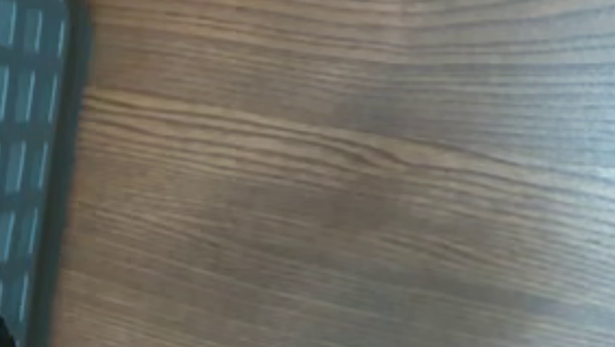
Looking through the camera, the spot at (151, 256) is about 44 cm away.
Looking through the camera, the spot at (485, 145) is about 38 cm away.
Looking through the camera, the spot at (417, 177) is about 39 cm away.
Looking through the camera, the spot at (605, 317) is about 36 cm away.
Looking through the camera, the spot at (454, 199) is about 38 cm away.
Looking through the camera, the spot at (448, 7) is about 38 cm away.
